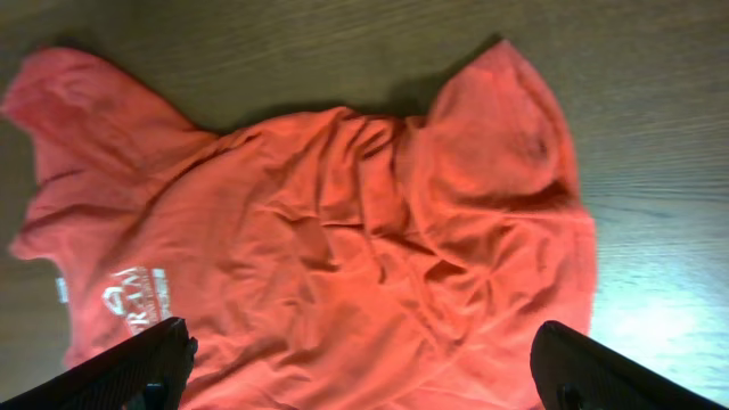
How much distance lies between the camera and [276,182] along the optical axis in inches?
13.29

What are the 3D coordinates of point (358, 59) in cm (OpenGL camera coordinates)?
(-0.2, 11.8, -30.1)

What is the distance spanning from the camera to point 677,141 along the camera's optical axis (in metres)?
0.26

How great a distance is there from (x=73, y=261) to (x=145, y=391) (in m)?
0.46

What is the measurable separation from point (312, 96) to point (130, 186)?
0.22 meters

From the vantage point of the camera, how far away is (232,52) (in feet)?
1.07

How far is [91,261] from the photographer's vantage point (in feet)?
1.40

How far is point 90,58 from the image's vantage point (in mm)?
347

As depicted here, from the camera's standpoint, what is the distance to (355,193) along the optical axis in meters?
0.31

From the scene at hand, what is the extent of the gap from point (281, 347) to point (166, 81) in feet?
0.95

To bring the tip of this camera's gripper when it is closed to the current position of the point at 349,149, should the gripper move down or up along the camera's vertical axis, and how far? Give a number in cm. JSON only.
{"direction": "up", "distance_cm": 8.0}

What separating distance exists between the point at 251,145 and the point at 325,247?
113mm

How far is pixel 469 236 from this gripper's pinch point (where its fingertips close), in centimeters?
21.9

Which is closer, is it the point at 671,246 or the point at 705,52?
the point at 705,52

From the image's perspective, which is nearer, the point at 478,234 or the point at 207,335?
the point at 478,234

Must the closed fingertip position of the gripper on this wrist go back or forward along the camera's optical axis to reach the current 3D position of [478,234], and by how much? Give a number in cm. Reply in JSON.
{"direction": "forward", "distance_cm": 20.0}

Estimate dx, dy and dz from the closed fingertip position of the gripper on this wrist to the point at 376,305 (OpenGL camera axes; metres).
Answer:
(0.015, -0.061, -0.254)

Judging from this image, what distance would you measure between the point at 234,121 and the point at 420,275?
21.9cm

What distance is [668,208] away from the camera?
27.5 cm

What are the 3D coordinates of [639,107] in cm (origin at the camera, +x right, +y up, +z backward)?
(20.0, 6.9, -26.3)

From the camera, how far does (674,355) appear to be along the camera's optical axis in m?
0.30

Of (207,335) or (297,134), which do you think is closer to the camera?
(297,134)

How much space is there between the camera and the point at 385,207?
0.30 m

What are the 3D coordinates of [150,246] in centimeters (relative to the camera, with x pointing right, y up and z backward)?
(-22.6, -4.6, -39.4)

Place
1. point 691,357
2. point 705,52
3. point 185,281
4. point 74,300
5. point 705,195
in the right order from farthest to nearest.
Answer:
1. point 74,300
2. point 185,281
3. point 691,357
4. point 705,195
5. point 705,52

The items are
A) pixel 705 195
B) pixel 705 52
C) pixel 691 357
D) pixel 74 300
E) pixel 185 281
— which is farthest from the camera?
pixel 74 300

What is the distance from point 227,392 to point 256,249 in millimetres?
194
